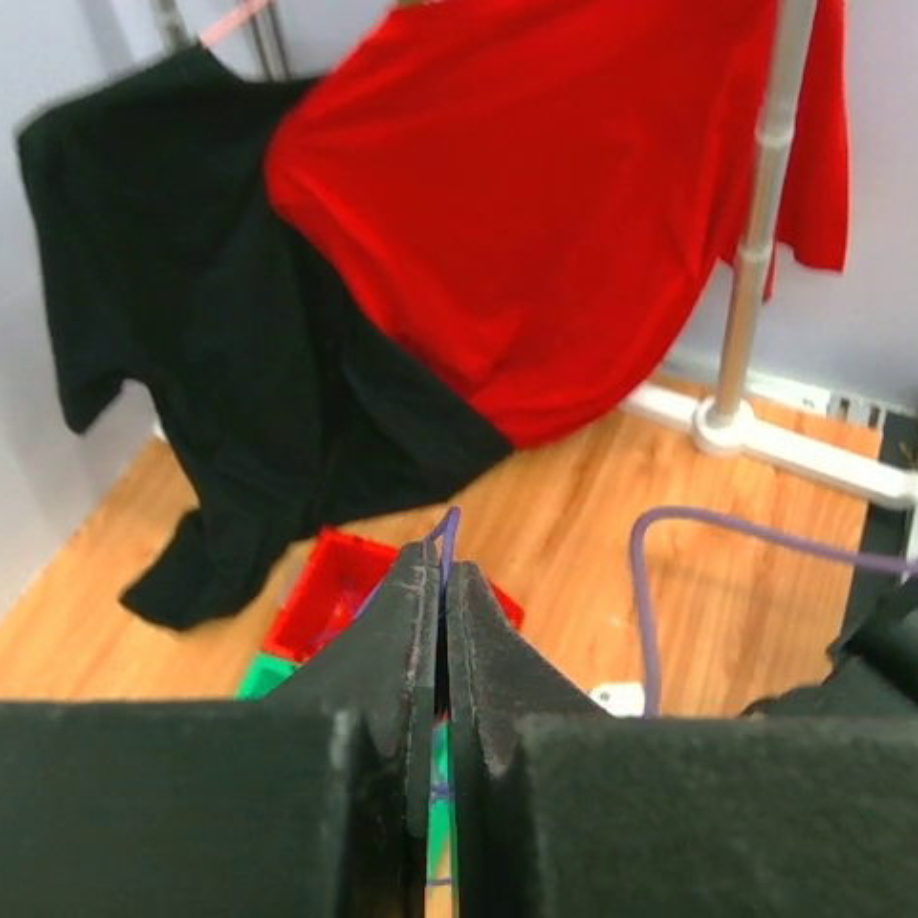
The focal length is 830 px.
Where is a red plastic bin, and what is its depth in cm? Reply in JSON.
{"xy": [350, 563], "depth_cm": 72.3}
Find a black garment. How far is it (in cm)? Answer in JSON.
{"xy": [322, 435], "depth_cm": 78.4}
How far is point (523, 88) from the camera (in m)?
0.589
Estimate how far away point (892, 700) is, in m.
0.367
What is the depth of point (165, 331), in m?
0.645
